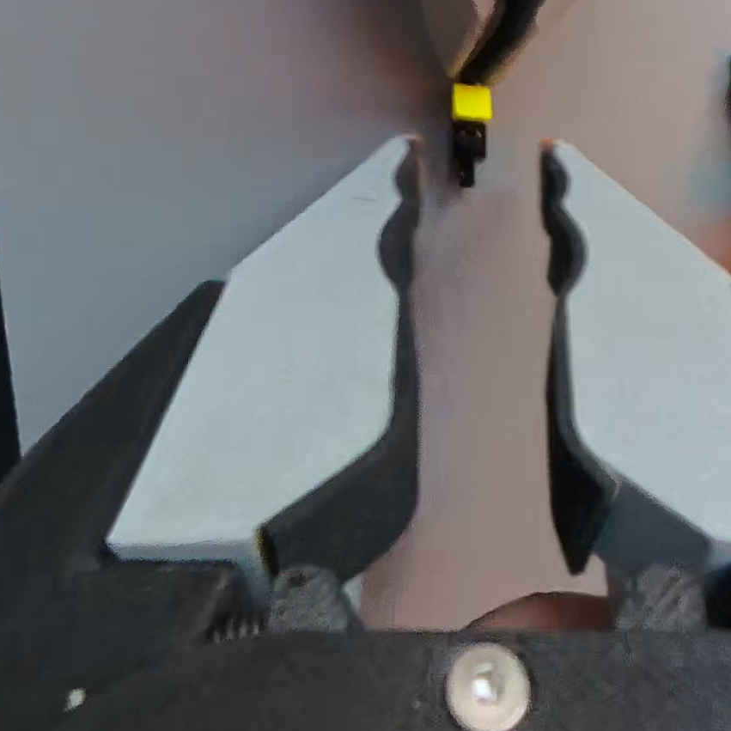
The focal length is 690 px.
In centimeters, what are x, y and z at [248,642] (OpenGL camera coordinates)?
(-0.8, -1.9, -6.0)

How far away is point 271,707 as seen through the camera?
0.057 metres

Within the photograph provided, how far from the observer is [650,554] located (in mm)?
68

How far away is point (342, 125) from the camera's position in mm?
154

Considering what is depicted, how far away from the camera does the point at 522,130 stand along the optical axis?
0.152 metres

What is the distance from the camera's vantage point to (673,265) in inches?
3.62

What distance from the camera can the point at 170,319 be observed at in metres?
0.094

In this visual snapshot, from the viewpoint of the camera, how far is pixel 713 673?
0.175 ft

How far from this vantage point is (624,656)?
0.055 metres

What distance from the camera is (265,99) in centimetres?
15.3
